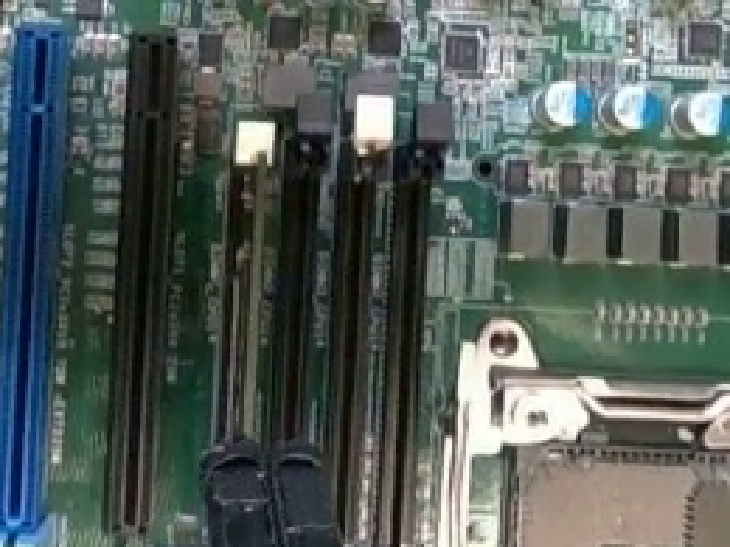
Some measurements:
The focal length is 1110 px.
How far from the camera would you say point (433, 122) is (millimetres)? Use a full sentence.
Point (433, 122) is at a depth of 192 mm.

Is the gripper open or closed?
Closed, or nearly so

In three-dimensional space, how far apart are point (391, 469) and point (518, 542) (millimetres)? Tell me briefly.
Straight-line distance, point (391, 469) to point (518, 542): 28 mm.

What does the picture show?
A close view of a green computer circuit board with long slots, small electronic parts and a metal-framed processor socket, with black gripper fingers at the bottom edge.

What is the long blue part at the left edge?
Slot

Give the 3D distance separating the processor socket at (655, 500) and point (568, 65). Answer in millimetres. Use a full sentence.
Point (568, 65) lies at a distance from the processor socket at (655, 500) of about 83 mm.

